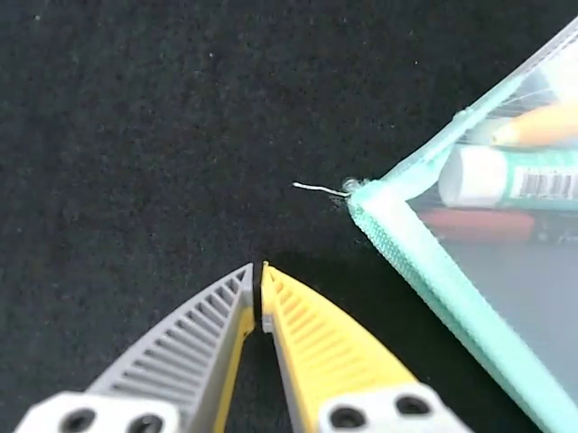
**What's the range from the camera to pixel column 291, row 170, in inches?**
5.9 inches

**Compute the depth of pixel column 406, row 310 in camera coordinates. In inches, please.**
5.8 inches

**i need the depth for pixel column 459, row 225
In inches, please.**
5.7 inches

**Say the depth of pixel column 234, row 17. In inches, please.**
6.0 inches

